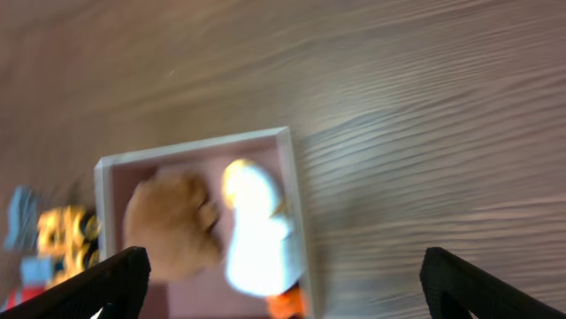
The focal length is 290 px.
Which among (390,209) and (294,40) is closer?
(390,209)

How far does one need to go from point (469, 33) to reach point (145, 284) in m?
0.366

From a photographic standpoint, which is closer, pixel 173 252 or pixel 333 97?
pixel 173 252

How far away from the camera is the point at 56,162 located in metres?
0.405

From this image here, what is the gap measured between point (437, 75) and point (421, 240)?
0.575 ft

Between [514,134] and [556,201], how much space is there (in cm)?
7.3

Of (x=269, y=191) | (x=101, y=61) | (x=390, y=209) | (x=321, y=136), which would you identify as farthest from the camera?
(x=101, y=61)

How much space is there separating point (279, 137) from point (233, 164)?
0.192 feet

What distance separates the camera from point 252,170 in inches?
11.55

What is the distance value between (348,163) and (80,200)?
0.361 m

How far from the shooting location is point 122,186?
29.9cm

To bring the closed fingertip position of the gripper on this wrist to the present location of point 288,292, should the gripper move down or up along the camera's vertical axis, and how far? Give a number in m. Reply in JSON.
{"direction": "down", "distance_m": 0.104}

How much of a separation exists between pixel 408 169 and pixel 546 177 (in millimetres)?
127

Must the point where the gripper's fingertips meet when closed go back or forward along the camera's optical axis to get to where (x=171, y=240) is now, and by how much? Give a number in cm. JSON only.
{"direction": "forward", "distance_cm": 18.5}

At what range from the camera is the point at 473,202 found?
11.37 inches

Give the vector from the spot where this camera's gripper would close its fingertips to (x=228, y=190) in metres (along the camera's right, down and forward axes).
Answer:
(-0.052, -0.002, 0.193)

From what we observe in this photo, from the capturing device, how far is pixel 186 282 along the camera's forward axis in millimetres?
348

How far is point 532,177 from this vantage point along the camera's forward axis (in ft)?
0.917

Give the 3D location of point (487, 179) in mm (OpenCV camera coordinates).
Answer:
(210, 21, 288)

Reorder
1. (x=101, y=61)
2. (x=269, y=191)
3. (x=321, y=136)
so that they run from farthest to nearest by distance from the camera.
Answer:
(x=101, y=61) > (x=321, y=136) > (x=269, y=191)

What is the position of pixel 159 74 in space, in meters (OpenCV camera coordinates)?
(-0.161, -0.111, 0.380)

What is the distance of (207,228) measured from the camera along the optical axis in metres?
0.322

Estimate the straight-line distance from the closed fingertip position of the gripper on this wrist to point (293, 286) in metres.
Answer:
0.218

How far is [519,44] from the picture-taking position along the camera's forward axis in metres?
0.291

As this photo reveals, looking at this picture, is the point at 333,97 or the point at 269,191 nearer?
the point at 269,191

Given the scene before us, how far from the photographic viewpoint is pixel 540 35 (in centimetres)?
28.8

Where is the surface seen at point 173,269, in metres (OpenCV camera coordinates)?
(-0.105, 0.110, 0.282)
